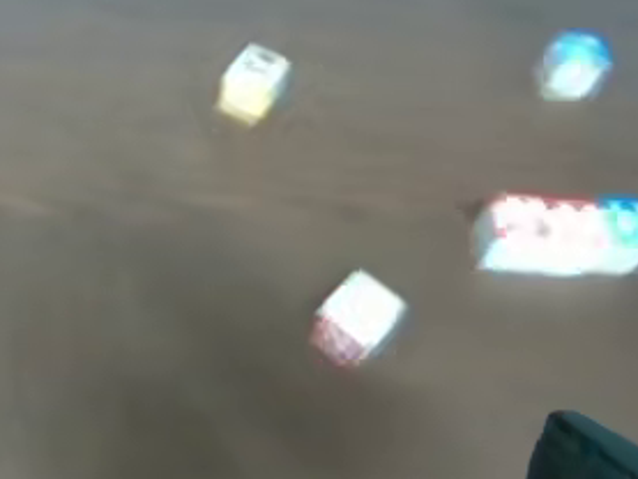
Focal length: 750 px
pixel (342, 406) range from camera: 39 cm
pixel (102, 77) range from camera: 49 cm
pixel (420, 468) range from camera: 38 cm
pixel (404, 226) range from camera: 47 cm
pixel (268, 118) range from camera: 50 cm
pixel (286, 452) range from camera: 37 cm
